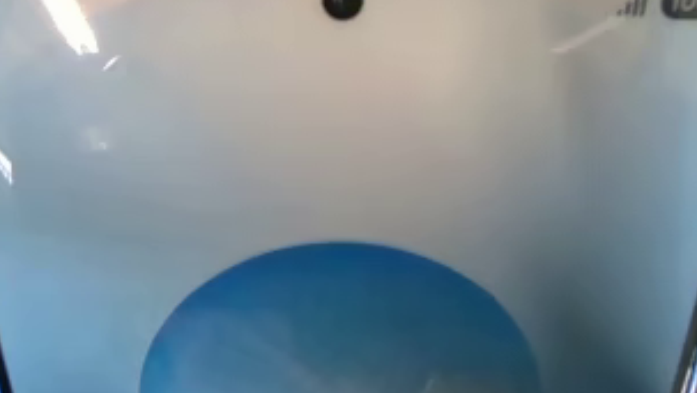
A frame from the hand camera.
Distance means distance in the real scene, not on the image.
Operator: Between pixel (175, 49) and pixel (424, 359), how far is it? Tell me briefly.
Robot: It comes to 4.0 cm.
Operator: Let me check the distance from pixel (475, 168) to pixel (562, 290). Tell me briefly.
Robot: Somewhere around 1.6 cm.
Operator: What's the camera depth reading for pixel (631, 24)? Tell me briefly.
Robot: Around 6.7 cm.
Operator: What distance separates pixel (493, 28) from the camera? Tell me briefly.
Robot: The depth is 6.8 cm.
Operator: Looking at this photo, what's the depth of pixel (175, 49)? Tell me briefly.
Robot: It's 6.8 cm away.
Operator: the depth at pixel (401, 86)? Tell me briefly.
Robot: Somewhere near 7.0 cm.
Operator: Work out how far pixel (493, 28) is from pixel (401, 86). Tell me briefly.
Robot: The distance is about 1.0 cm.
